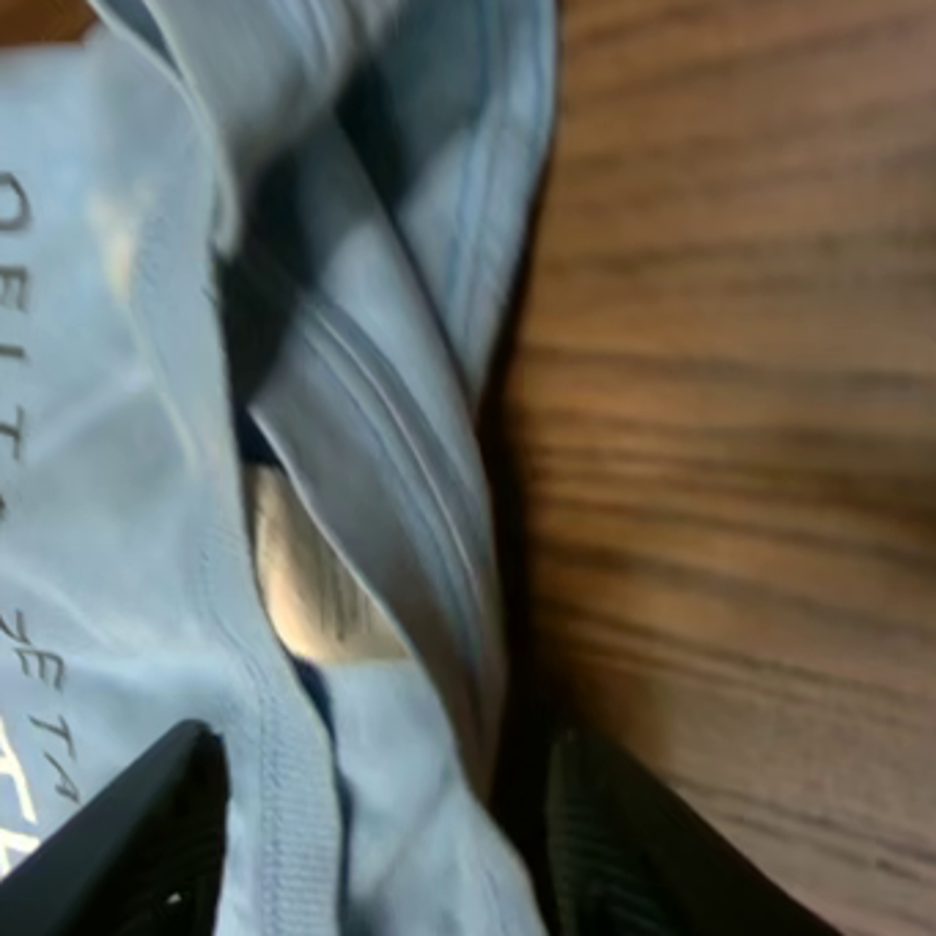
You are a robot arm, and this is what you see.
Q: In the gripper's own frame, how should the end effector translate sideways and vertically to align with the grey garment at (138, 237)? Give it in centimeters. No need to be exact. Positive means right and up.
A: [-4, 4]
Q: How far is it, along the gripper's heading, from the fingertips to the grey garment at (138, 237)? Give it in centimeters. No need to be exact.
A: 7
